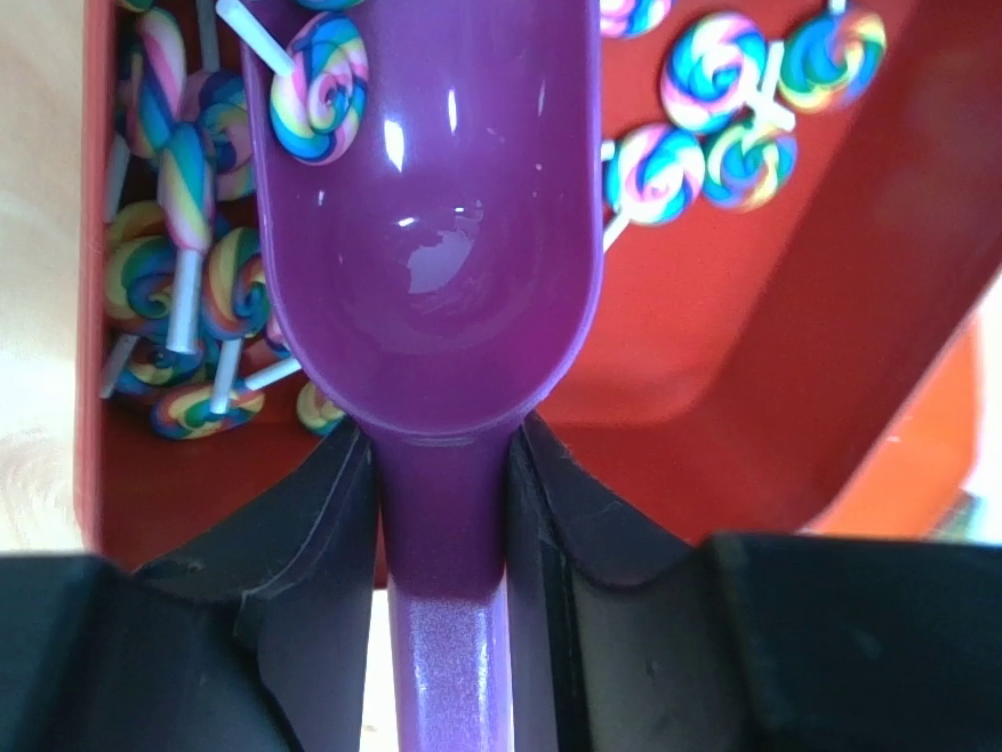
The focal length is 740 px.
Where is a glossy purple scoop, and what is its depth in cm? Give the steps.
Pixel: (433, 253)
Opposite edges: (289, 342), (582, 338)
Size in the image = sqrt((582 - 289)**2 + (342 - 338)**2) = 293 px
Actual size ~ 4.2 cm
Depth = focal length * actual size / size in the image = 740 * 4.2 / 293 = 10.6 cm
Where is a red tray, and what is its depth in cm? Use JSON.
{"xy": [784, 310], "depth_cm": 21.0}
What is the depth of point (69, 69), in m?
0.14
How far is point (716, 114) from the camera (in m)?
0.17
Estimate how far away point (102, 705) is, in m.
0.04
